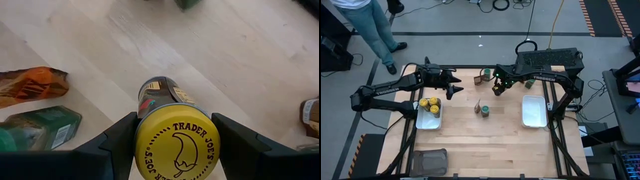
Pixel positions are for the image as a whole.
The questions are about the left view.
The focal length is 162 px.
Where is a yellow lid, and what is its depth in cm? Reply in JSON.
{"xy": [177, 145], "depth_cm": 8.0}
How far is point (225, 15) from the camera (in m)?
0.229
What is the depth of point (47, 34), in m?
0.245
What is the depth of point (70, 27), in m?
0.243
